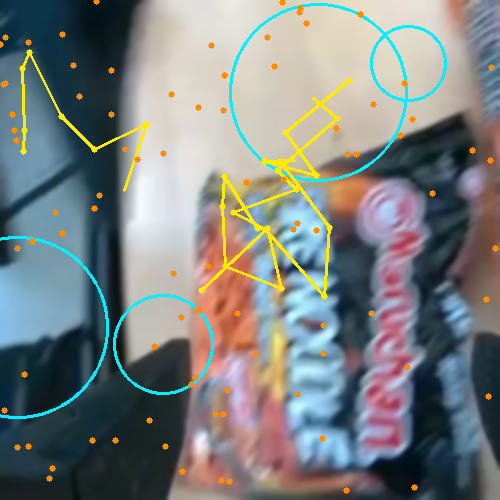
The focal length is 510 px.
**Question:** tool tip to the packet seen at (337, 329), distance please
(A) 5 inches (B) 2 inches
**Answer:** B

